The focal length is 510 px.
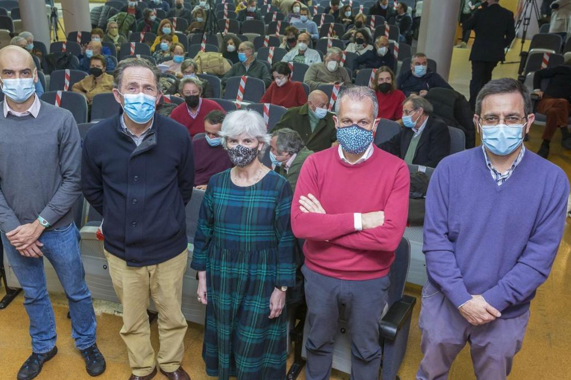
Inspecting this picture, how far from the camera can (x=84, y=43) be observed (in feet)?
35.2

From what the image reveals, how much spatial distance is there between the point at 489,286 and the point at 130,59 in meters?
1.98

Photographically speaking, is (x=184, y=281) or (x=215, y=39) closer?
(x=184, y=281)

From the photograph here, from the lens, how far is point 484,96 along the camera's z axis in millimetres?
2206

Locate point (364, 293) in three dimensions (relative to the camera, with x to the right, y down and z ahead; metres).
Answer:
(0.36, 0.47, 2.35)

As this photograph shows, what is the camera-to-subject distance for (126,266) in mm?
2544

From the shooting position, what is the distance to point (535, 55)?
8120mm

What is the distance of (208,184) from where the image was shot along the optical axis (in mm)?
2471

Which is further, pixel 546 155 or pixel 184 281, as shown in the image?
pixel 546 155

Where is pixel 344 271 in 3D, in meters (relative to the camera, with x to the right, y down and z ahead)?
(0.27, 0.37, 2.33)

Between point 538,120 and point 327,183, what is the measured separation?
577cm

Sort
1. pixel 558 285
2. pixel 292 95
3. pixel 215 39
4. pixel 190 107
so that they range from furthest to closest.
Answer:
pixel 215 39 → pixel 292 95 → pixel 190 107 → pixel 558 285

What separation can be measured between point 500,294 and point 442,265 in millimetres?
246

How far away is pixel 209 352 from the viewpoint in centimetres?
259

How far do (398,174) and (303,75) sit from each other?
6025mm

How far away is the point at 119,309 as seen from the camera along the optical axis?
3.61 m

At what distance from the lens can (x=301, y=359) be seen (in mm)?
3039

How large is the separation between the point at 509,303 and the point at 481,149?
2.12 ft

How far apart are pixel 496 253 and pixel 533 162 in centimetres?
40

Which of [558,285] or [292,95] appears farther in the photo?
[292,95]

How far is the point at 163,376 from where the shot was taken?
9.74 feet

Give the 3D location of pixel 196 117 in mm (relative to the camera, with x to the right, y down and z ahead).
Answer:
(-895, -724, 5110)

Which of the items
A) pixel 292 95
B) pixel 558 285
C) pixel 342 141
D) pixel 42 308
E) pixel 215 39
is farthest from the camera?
pixel 215 39
